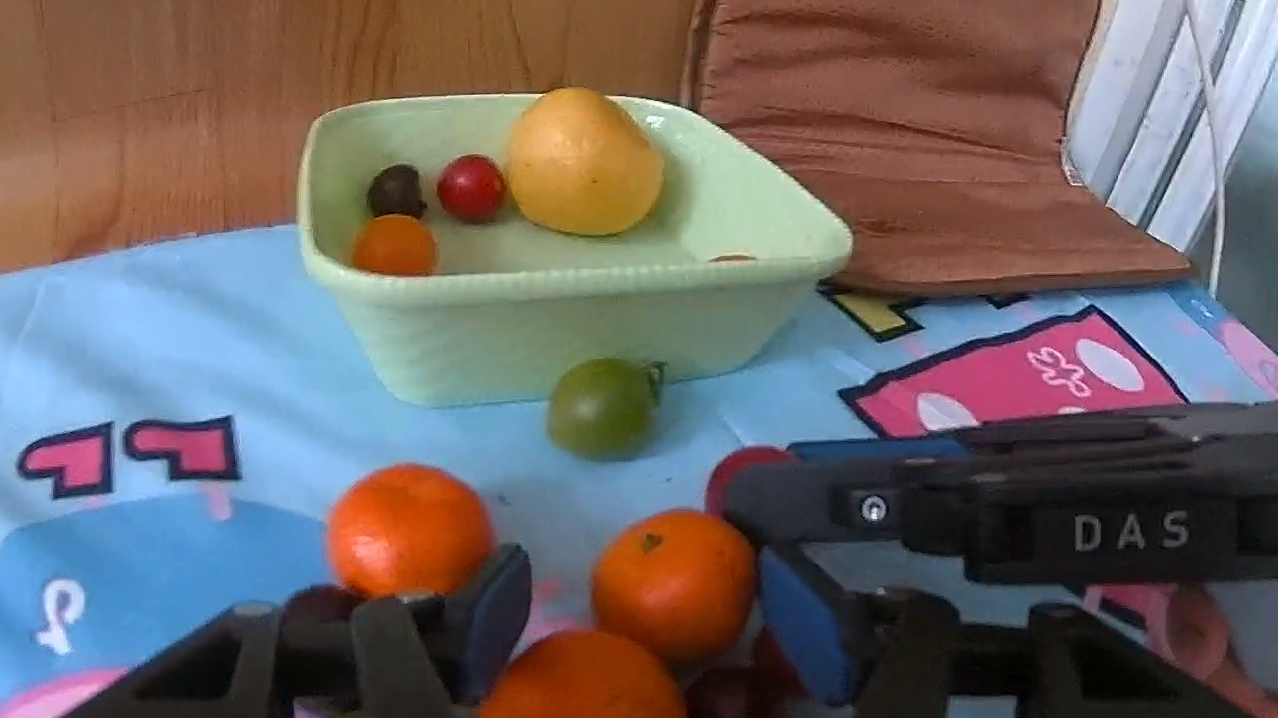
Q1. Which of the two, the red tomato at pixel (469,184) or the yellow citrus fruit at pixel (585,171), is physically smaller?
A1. red tomato

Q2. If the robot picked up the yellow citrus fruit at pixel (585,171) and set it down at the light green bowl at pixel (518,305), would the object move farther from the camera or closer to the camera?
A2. closer

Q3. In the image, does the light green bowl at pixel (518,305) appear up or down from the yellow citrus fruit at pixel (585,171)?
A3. down

